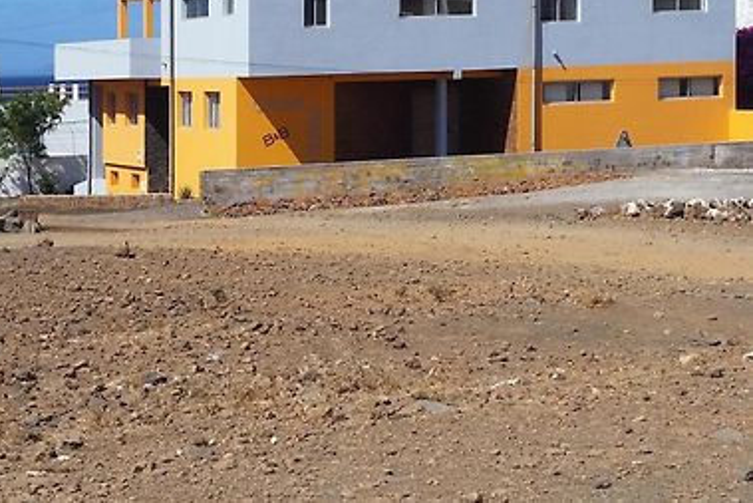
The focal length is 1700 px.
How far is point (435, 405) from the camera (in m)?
11.227
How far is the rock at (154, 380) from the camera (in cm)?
1267.2
